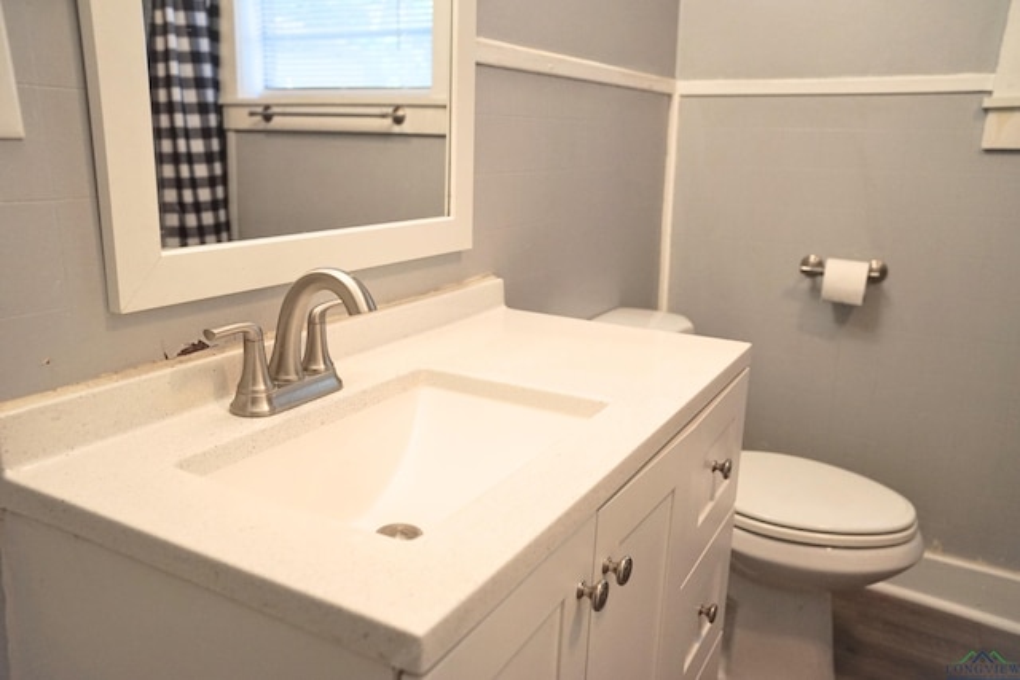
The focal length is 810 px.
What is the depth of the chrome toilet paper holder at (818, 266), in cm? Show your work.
Opposite edges: (799, 265), (888, 272)
Actual size ≈ 23.1 cm
Size in the image = √((888 - 799)² + (272 - 265)²) = 89 px
Distance = focal length · actual size / size in the image = 810 · 23.1 / 89 = 210.2 cm
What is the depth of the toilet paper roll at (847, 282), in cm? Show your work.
Opposite edges: (821, 279), (867, 284)
Actual size ≈ 11.5 cm
Size in the image = √((867 - 821)² + (284 - 279)²) = 46 px
Distance = focal length · actual size / size in the image = 810 · 11.5 / 46 = 202.5 cm
